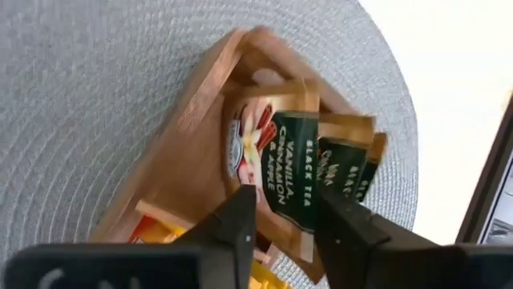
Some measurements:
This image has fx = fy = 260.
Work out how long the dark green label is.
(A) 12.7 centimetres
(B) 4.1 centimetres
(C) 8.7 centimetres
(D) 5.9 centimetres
(B) 4.1 centimetres
